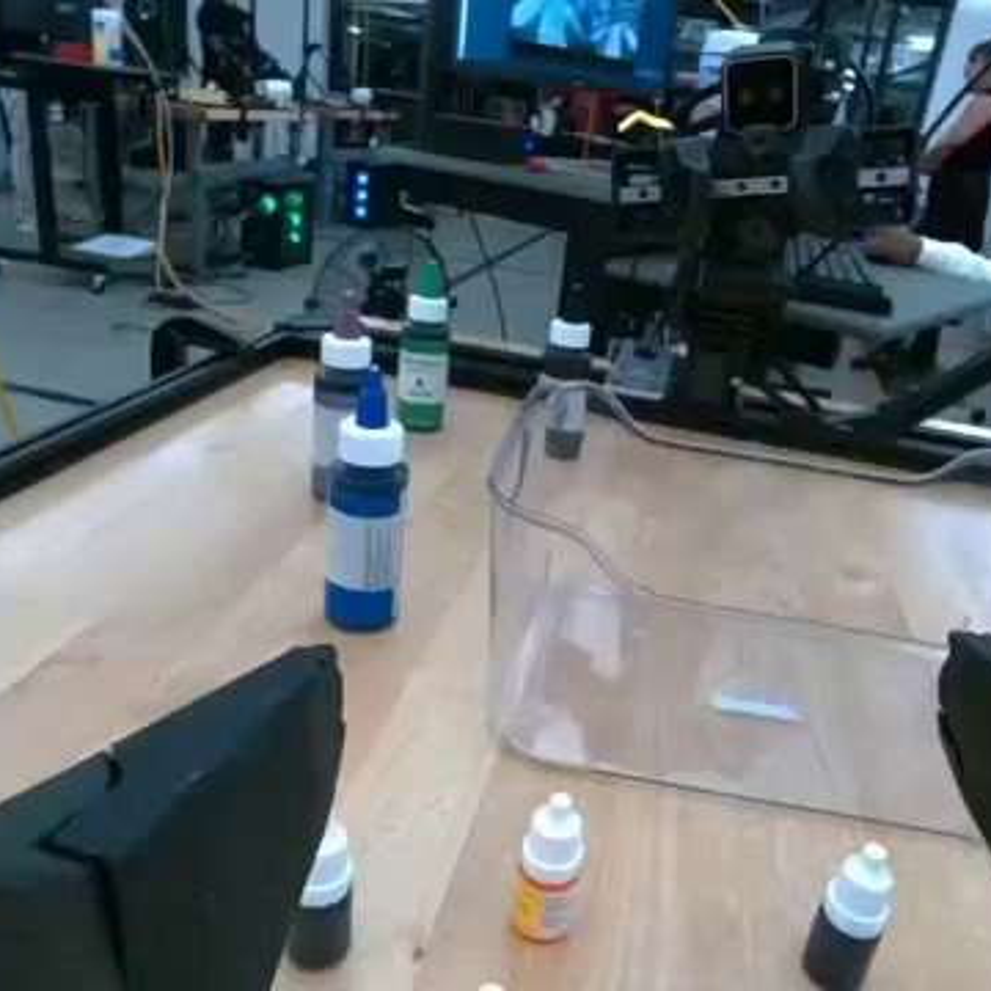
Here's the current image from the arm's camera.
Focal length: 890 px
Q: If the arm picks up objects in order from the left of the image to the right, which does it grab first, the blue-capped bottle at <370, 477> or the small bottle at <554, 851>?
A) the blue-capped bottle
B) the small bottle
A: A)
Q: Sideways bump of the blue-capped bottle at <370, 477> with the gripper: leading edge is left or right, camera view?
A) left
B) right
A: A)
